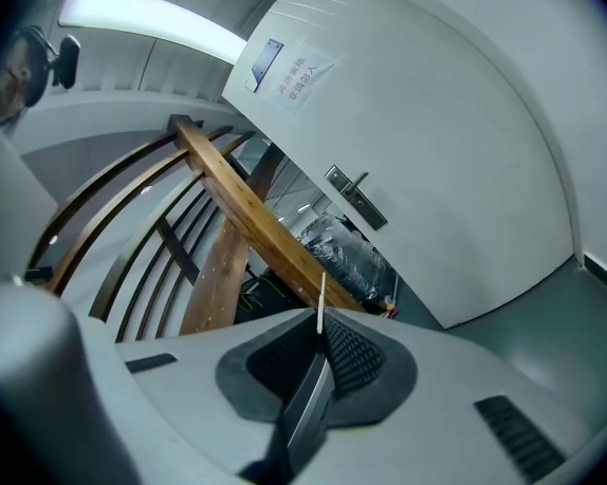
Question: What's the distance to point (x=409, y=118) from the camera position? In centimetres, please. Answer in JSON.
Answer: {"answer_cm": 39.6}

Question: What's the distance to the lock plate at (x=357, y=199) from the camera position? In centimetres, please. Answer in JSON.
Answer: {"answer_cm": 64.4}

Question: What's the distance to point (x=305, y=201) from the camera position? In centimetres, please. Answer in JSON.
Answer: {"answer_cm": 428.1}

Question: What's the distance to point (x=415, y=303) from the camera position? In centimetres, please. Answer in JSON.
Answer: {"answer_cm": 110.9}

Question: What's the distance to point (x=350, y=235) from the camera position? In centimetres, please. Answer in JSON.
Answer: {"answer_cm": 160.0}

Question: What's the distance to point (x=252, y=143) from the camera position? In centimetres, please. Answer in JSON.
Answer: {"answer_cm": 346.9}

